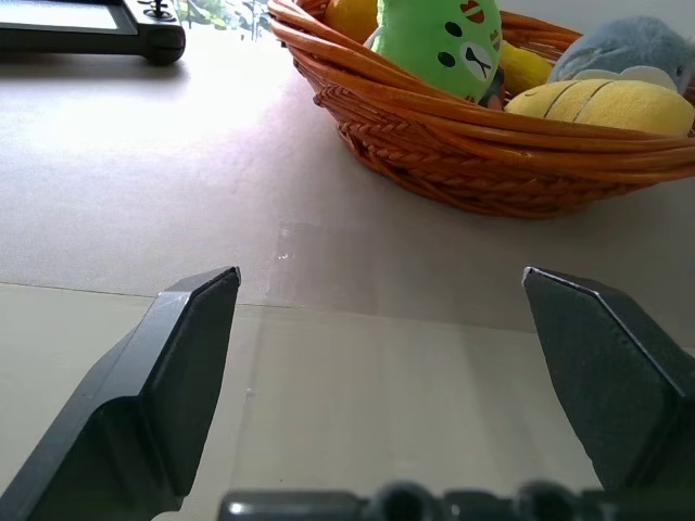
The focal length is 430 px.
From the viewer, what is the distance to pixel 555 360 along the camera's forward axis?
91 millimetres

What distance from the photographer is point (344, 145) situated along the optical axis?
27.4 cm

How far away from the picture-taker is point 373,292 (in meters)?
0.187

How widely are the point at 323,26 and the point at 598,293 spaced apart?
0.181 metres

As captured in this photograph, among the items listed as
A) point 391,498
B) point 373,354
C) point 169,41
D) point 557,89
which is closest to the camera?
point 391,498

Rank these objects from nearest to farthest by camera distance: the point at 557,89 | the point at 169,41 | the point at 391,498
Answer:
the point at 391,498 < the point at 557,89 < the point at 169,41

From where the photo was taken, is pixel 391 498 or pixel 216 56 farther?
pixel 216 56

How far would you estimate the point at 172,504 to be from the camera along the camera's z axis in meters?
0.072

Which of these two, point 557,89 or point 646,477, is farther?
point 557,89

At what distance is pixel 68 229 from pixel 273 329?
0.103 meters

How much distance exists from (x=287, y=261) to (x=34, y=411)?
105 millimetres

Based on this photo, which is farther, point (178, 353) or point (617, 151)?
point (617, 151)

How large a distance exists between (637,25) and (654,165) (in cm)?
12.5

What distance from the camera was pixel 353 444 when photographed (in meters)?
0.136

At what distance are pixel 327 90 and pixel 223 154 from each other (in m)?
0.070

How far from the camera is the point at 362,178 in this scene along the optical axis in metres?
0.250

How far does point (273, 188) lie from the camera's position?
23.0cm

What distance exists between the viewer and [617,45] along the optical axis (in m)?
0.245

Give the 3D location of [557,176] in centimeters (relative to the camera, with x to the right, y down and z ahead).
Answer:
(9.7, -3.9, 19.5)

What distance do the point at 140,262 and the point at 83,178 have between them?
0.228ft

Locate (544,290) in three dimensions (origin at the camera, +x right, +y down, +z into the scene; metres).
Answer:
(0.043, 0.006, 0.093)

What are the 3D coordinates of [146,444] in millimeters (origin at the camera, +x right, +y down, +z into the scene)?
(-30, 27, 62)

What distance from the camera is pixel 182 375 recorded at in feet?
0.227
